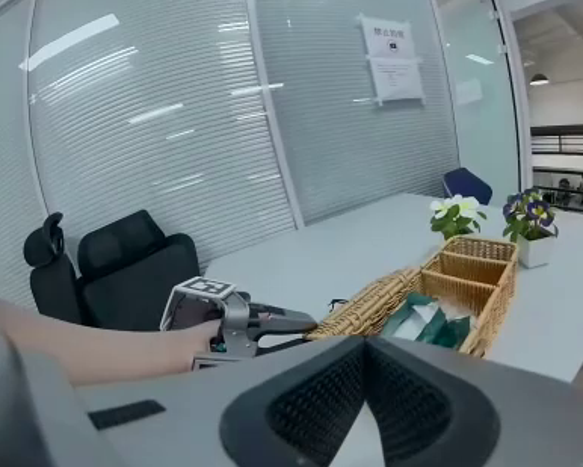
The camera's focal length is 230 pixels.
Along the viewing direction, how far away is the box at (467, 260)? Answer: Approximately 286mm.
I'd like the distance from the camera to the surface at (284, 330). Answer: Approximately 293mm.
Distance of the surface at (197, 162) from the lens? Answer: Approximately 926mm.
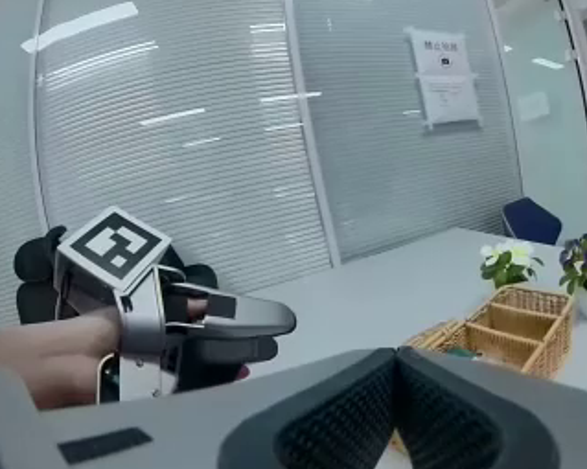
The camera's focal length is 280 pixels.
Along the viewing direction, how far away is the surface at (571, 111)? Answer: Approximately 1163mm.
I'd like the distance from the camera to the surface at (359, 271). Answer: Approximately 959mm.
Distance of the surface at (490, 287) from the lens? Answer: Approximately 537mm.
